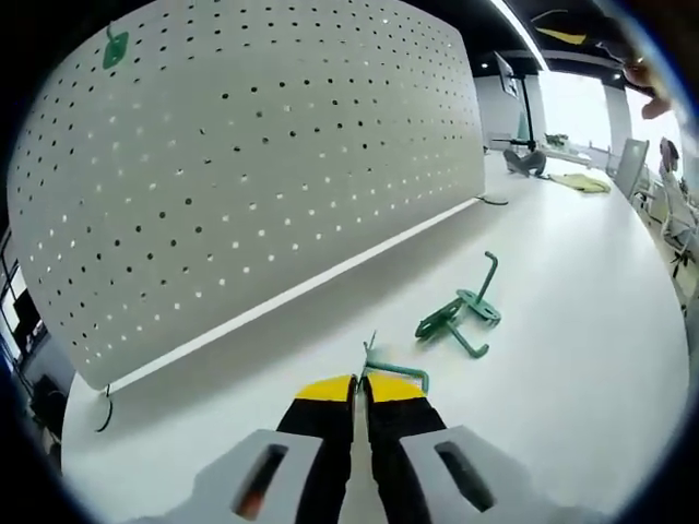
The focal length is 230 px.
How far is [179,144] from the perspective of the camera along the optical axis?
122mm

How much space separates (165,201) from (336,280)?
18.6 cm

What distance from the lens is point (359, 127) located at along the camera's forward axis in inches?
8.22

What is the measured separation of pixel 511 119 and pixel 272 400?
19.657ft

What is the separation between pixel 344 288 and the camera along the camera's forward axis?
229 millimetres

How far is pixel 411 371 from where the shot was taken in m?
0.13

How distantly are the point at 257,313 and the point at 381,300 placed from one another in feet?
0.41

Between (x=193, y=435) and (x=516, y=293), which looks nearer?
(x=193, y=435)

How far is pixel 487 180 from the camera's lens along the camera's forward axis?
529mm

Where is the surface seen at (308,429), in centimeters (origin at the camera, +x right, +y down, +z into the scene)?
(-1.5, 5.4, 6.2)

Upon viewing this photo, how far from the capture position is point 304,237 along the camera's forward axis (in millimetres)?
218

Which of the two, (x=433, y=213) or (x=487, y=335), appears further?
(x=433, y=213)

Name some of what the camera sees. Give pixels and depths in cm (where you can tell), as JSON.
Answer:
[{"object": "white table", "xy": [568, 360]}, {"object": "big white perforated mounting plate", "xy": [251, 164], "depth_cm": 16.6}, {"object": "green wire hook", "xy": [404, 370]}]

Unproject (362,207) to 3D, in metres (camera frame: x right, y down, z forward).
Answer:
(0.007, -0.065, 0.246)

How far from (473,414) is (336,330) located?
0.12m

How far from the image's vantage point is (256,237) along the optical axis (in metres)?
0.19

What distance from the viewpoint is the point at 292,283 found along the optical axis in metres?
0.23

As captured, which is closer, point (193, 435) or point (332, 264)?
point (193, 435)
